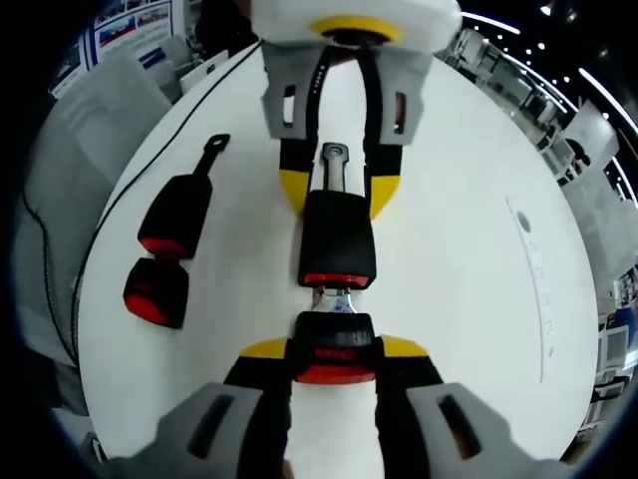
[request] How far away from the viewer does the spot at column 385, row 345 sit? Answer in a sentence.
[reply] The distance from the camera to the spot at column 385, row 345 is 89 millimetres.
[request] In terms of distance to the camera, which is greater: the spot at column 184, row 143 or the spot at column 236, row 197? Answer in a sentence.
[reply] Given the spot at column 184, row 143 and the spot at column 236, row 197, the farther one from the lens is the spot at column 184, row 143.
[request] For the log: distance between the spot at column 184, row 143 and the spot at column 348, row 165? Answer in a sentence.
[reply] Measured in 3D, the distance from the spot at column 184, row 143 to the spot at column 348, row 165 is 208 millimetres.
